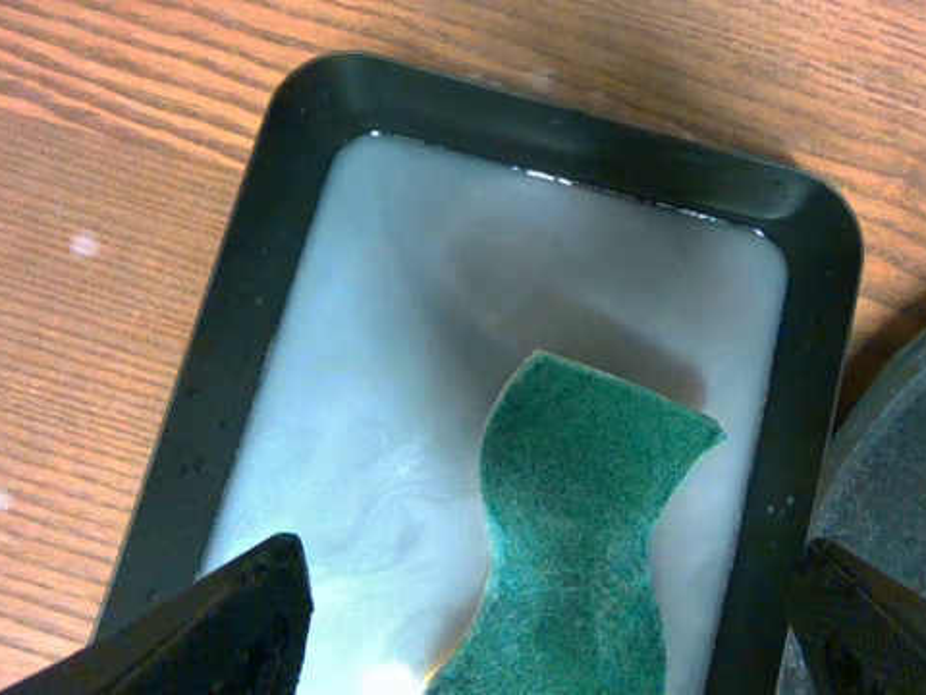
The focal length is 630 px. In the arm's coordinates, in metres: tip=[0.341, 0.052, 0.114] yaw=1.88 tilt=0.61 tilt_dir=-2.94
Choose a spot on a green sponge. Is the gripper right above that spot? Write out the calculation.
Green sponge: at (593, 444)
Spot straight below the gripper: (526, 508)
Offset right in the image ≈ 0.020 m
Offset up in the image ≈ 0.019 m
Image right, in the arm's axes = (cos(yaw), sin(yaw)) = (cos(1.88), sin(1.88)) = (-0.304, 0.953)
Image up, in the arm's axes = (-sin(yaw), cos(yaw)) = (-0.953, -0.304)
Move = offset right · image right + offset up · image up = 0.020 · (-0.304, 0.953) + 0.019 · (-0.953, -0.304) = (-0.024, 0.013) m
New position = tip + move = (0.341, 0.052) + (-0.024, 0.013) = (0.317, 0.065) m
Length of the move = √((-0.024)² + 0.013²) = 0.027 m
Lined up (within 0.02 m)? 0.027 ≥ 0.02, so no
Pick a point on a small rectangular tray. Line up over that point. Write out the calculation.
Small rectangular tray: at (352, 95)
Spot straight below the gripper: (526, 508)
Offset right in the image ≈ -0.059 m
Offset up in the image ≈ 0.132 m
Image right, in the arm's axes = (cos(yaw), sin(yaw)) = (cos(1.88), sin(1.88)) = (-0.304, 0.953)
Image up, in the arm's axes = (-sin(yaw), cos(yaw)) = (-0.953, -0.304)
Move = offset right · image right + offset up · image up = -0.059 · (-0.304, 0.953) + 0.132 · (-0.953, -0.304) = (-0.108, -0.096) m
New position = tip + move = (0.341, 0.052) + (-0.108, -0.096) = (0.233, -0.044) m
Length of the move = √((-0.108)² + (-0.096)²) = 0.144 m
Lined up already (within 0.02 m)? 0.144 ≥ 0.02, so no
